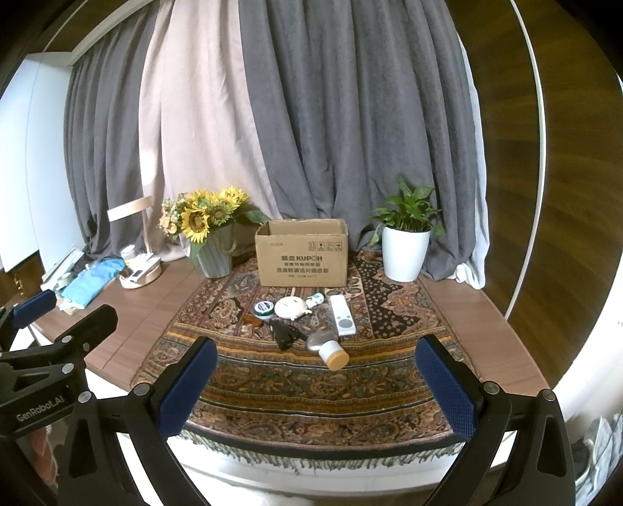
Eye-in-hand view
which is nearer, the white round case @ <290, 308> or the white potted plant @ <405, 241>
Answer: Closer: the white round case
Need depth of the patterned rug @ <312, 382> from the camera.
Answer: Its depth is about 0.362 m.
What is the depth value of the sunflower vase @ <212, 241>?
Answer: I'd estimate 0.634 m.
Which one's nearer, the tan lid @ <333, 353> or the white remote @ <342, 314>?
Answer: The tan lid is the nearer one.
